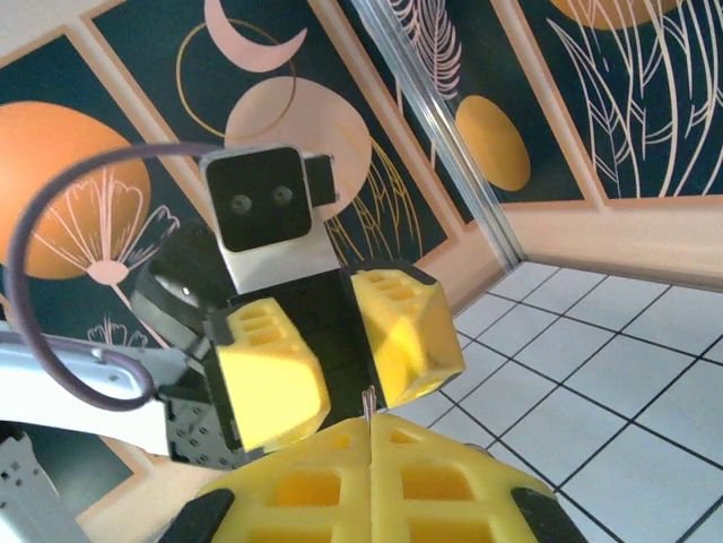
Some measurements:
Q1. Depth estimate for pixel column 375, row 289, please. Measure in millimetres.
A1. 171 millimetres

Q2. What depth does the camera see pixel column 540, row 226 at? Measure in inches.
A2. 30.8 inches

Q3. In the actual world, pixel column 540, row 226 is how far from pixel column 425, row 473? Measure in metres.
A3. 0.783 metres

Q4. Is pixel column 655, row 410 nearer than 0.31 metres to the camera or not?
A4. No

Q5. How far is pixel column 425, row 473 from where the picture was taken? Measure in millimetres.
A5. 70 millimetres

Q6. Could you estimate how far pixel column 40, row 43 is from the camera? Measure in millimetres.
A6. 641 millimetres

